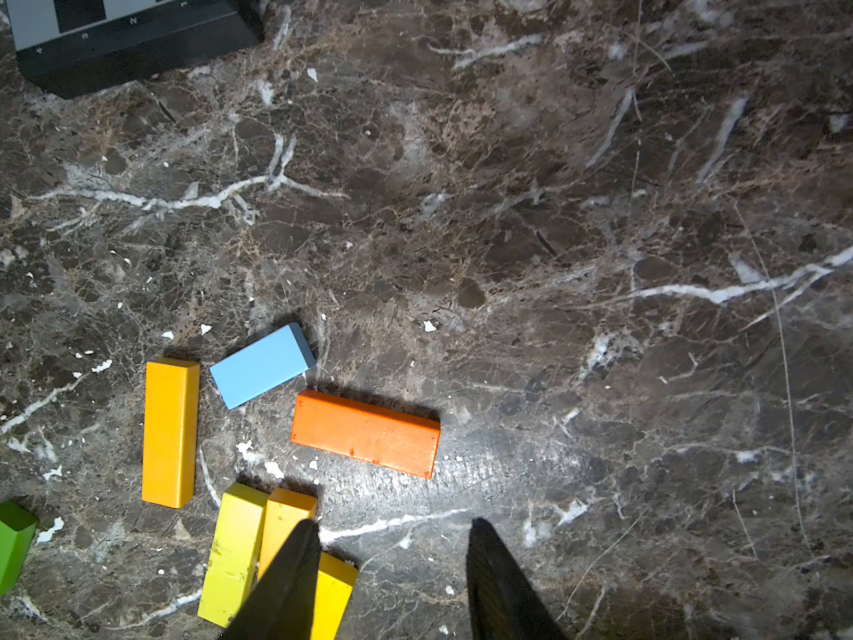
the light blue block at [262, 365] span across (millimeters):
28
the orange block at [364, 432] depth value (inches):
8.4
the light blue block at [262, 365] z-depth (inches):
8.6
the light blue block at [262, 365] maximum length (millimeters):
63
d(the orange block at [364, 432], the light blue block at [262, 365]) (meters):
0.072
